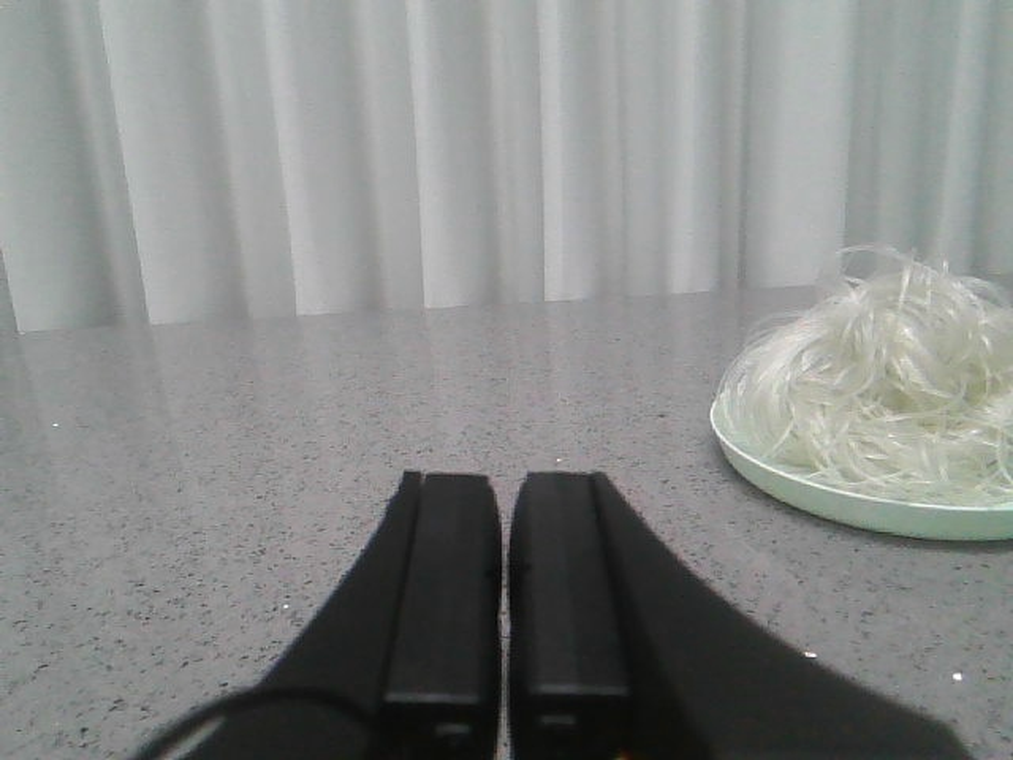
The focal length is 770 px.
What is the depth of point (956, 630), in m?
0.267
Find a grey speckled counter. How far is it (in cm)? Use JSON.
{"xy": [317, 444], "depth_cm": 46.8}
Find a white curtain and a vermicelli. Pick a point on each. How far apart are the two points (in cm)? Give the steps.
White curtain: at (396, 143), depth ~ 77.1 cm
Vermicelli: at (887, 380), depth ~ 35.3 cm
Difference across the image ~ 35.5 cm
Depth difference = 77.1 - 35.3 = 41.8 cm
Total distance = sqrt(difference across the image**2 + depth difference**2) = sqrt(35.5**2 + 41.8**2) = 54.8 cm
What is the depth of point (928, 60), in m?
0.760
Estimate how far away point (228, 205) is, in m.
0.797
